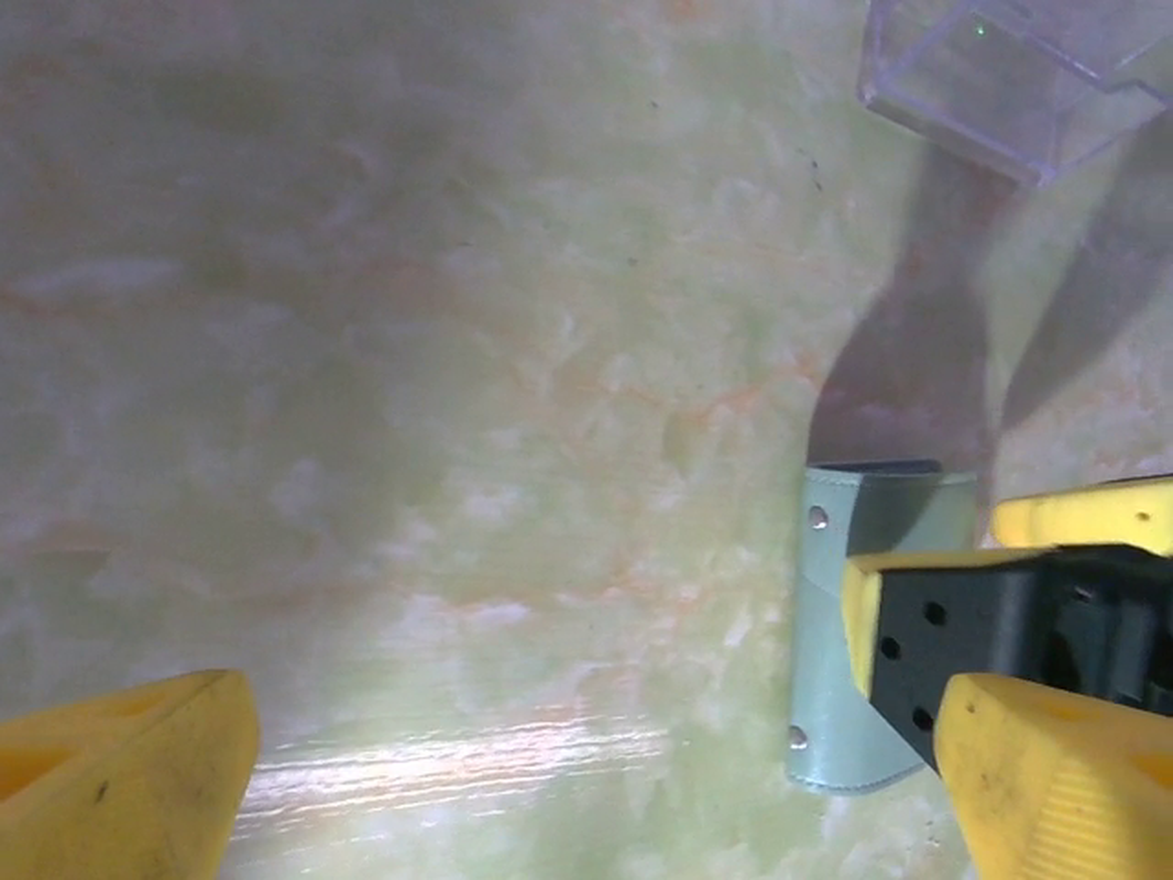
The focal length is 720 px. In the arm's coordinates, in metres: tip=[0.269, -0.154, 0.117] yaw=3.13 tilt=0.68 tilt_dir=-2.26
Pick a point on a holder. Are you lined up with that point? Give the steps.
Holder: at (820, 633)
Where the gripper would land if it went straight down: (416, 551)
Error right in the image: about 0.127 m
Error up in the image: about -0.033 m
Image right, in the arm's axes = (cos(yaw), sin(yaw)) = (cos(3.13), sin(3.13)) = (-1.000, 0.012)
Image up, in the arm's axes = (-sin(yaw), cos(yaw)) = (-0.012, -1.000)
Move = error right * image right + error up * image up = 0.127 * (-1.000, 0.012) + (-0.033) * (-0.012, -1.000) = (-0.127, 0.035) m
Goal = tip + move = (0.269, -0.154) + (-0.127, 0.035) = (0.142, -0.119) m
Length of the move = sqrt((-0.127)^2 + 0.035^2) = 0.132 m
Lined up (within 0.02 m)? 0.132 >= 0.02, so no
